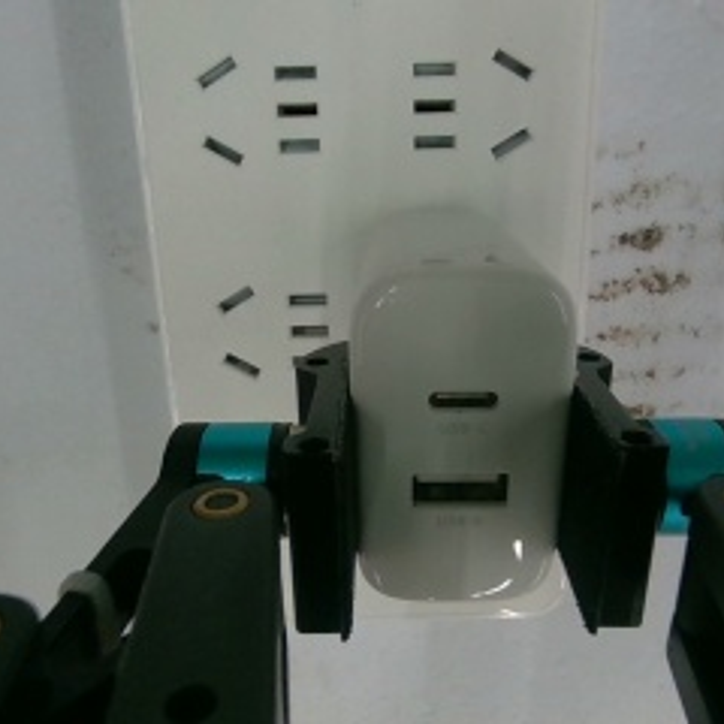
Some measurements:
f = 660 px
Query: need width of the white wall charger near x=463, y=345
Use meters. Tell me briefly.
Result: Width-wise, the white wall charger near x=463, y=345 comes in at 0.029 m.
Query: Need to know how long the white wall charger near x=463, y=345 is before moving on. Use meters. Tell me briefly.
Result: The longest side of the white wall charger near x=463, y=345 is approximately 0.070 m.
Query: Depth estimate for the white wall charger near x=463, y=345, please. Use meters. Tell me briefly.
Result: The camera sees the white wall charger near x=463, y=345 at a depth of 0.088 m.
